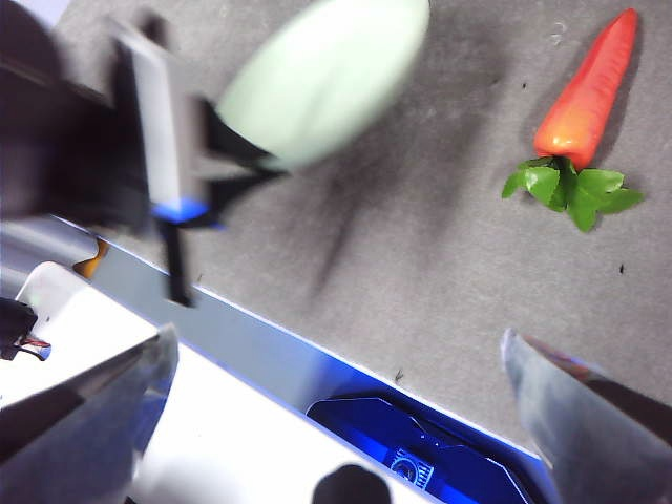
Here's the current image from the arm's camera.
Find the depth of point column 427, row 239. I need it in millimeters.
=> About 367 millimeters.
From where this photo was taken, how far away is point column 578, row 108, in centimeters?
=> Around 31.5 centimeters.
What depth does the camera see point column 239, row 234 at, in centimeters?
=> About 44.9 centimeters from the camera.
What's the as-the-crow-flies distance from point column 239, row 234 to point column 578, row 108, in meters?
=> It's about 0.298 meters.
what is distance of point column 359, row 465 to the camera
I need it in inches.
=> 12.9 inches, roughly.
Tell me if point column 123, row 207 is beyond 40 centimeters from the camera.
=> No.
